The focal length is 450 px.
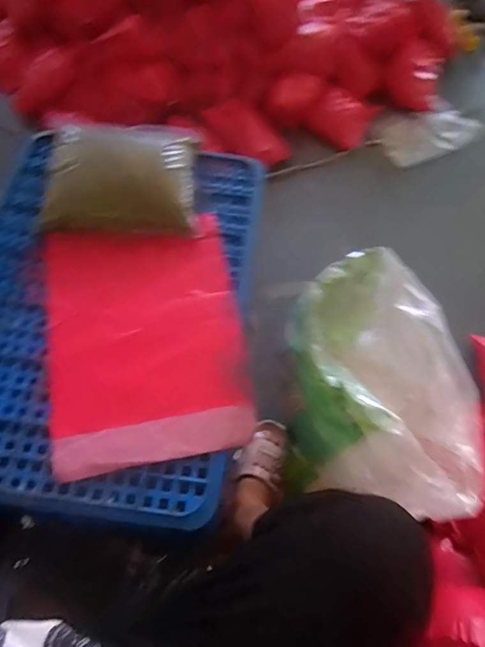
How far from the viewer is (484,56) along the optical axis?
146.4 centimetres

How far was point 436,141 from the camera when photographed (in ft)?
4.09

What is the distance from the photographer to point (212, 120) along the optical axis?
3.508 ft

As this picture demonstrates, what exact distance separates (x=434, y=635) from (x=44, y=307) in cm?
68.0

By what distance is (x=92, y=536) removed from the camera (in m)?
0.76

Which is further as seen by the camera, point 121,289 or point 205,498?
point 121,289

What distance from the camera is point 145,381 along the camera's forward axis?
58.1 centimetres

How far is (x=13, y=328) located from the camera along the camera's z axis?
0.59 metres

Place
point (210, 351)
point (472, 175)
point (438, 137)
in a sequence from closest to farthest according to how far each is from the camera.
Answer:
point (210, 351), point (438, 137), point (472, 175)

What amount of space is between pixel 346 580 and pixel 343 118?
116.4 centimetres

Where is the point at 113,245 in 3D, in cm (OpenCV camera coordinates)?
(-18.8, -11.3, 65.1)

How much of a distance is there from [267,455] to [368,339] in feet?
0.86

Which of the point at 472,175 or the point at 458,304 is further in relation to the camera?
the point at 458,304

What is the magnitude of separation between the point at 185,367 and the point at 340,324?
25.0 cm

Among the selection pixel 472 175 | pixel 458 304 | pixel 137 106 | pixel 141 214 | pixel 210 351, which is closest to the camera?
pixel 210 351

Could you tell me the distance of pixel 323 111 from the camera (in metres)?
1.20

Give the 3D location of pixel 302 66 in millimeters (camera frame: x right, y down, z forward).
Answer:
(160, -689, 1196)

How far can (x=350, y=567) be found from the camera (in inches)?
16.03

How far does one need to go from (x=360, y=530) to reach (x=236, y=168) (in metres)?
0.59

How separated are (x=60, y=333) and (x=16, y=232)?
0.614ft

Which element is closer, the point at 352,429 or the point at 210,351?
the point at 352,429

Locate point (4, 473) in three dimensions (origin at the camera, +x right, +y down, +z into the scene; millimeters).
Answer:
(-272, 172, 509)

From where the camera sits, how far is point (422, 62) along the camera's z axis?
50.45 inches
